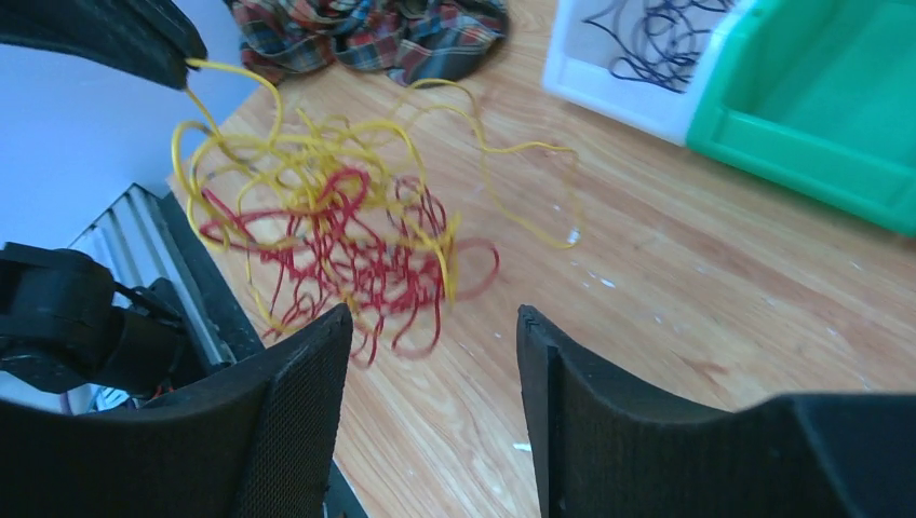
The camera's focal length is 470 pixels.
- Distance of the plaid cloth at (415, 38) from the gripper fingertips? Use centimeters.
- 40.3 cm from the fingertips.
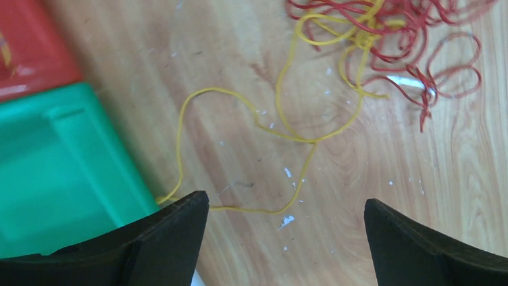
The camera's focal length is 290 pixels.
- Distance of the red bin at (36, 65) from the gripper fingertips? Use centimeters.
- 16.2 cm from the fingertips.
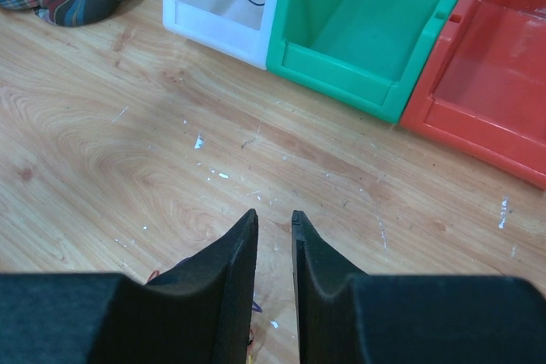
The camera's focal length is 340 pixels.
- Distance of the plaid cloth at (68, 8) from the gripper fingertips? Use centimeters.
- 39.3 cm from the fingertips.
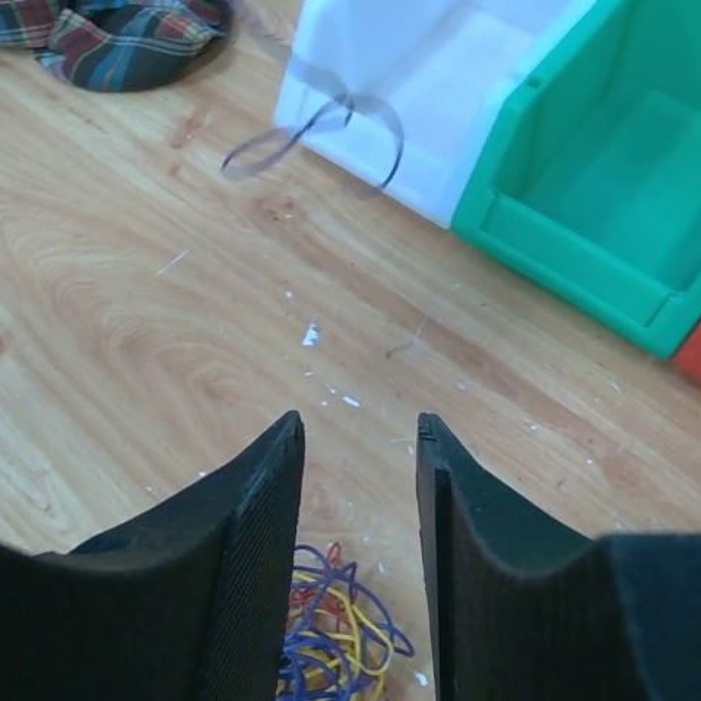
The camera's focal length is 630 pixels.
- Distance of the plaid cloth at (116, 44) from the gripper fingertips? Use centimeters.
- 37.2 cm from the fingertips.
